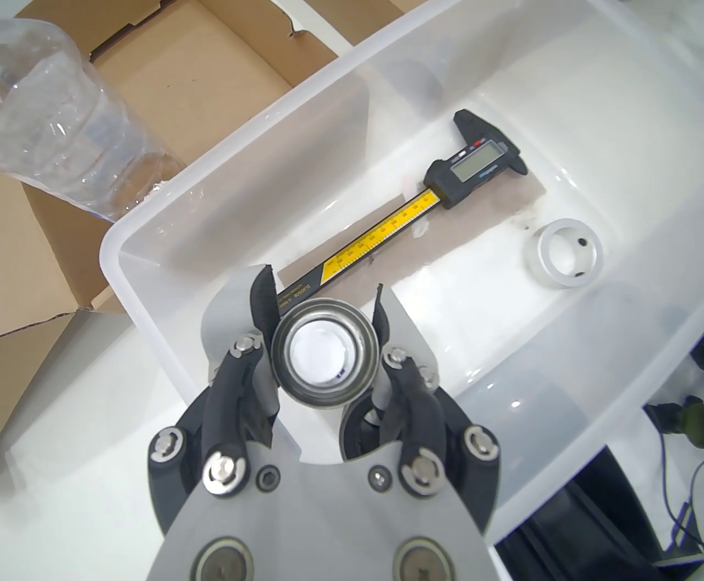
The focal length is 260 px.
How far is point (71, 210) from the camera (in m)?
0.189
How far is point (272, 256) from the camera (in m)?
0.207
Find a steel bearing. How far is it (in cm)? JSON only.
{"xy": [330, 393], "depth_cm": 10.3}
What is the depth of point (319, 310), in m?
0.110
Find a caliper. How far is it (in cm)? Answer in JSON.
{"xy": [386, 224], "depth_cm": 19.7}
